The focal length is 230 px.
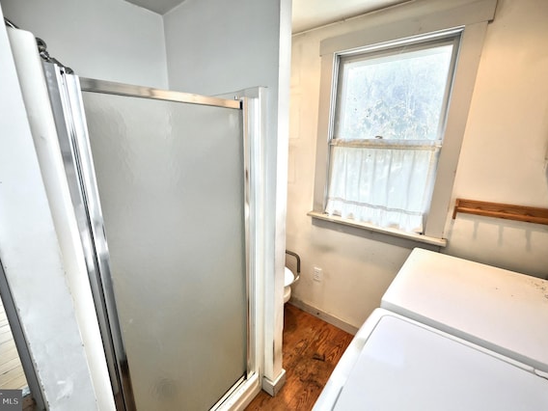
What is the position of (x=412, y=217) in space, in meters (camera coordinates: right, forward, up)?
(0.89, 1.56, -0.08)

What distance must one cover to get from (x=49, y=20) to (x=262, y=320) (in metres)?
1.80

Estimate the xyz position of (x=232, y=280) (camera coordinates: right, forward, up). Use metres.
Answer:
(-0.21, 1.18, -0.38)

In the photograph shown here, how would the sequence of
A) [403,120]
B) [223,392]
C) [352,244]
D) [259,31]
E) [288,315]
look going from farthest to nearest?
[288,315]
[352,244]
[403,120]
[223,392]
[259,31]

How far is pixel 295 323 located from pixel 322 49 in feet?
6.97

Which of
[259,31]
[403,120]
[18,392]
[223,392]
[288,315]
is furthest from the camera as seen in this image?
[288,315]

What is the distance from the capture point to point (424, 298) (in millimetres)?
1007

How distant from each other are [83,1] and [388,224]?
2105mm

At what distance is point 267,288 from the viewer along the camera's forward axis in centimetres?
128

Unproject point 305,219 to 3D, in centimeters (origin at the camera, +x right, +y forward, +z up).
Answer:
(26, 200, -12)

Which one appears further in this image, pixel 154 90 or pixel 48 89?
pixel 154 90

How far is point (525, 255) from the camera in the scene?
1252mm

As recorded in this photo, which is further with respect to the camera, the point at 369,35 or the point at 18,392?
the point at 369,35

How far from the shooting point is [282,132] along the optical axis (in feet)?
3.61

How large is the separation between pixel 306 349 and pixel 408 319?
110 centimetres

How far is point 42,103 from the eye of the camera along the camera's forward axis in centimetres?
50

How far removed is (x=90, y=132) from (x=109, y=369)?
75cm

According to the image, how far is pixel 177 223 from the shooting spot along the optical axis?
88cm

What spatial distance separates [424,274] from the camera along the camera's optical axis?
1185 mm

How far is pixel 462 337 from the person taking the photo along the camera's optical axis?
0.85 m

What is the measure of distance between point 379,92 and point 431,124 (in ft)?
1.24

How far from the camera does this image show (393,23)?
138cm

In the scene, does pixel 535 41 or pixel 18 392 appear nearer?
pixel 18 392
